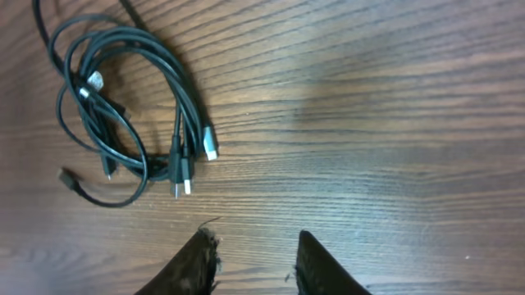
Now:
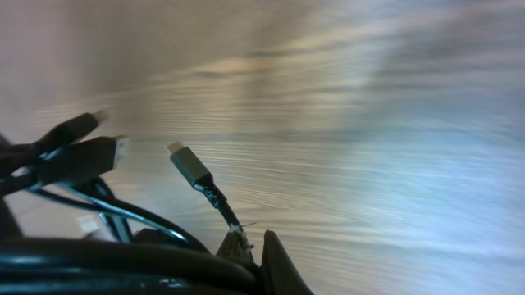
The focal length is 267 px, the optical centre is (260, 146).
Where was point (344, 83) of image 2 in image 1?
[238, 139]
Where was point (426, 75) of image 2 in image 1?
[300, 135]
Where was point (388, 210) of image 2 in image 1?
[281, 253]
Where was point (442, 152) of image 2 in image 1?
[318, 198]
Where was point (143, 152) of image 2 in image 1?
[15, 207]
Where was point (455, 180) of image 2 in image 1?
[329, 222]
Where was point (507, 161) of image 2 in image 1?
[361, 204]
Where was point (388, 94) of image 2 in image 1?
[273, 149]
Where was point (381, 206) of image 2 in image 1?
[275, 250]
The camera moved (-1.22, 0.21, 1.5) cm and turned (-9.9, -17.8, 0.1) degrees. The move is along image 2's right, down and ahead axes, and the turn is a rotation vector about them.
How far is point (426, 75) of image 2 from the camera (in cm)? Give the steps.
Same point in image 1: (300, 135)
Lens distortion: small
Corrected for the turn = (300, 135) rotated by (9.9, 17.8, -0.1) degrees = (394, 84)
Shift in x = 394 - 426 = -32 px
Pixels from centre = 394 - 260 = 134 px
Depth = (focal length * move right - pixels from centre * move ahead) / shift = (267 * (-1.22) - 134 * 1.5) / (-32) = (-325.74 - 201) / (-32) = -526.74 / (-32) = 16.5 cm
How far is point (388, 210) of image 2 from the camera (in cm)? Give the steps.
Same point in image 1: (281, 253)
Lens distortion: small
Corrected for the turn = (281, 253) rotated by (9.9, 17.8, -0.1) degrees = (366, 208)
Shift in x = 366 - 388 = -22 px
Pixels from centre = 366 - 260 = 106 px
Depth = (focal length * move right - pixels from centre * move ahead) / shift = (267 * (-1.22) - 106 * 1.5) / (-22) = (-325.74 - 159) / (-22) = -484.74 / (-22) = 22.0 cm
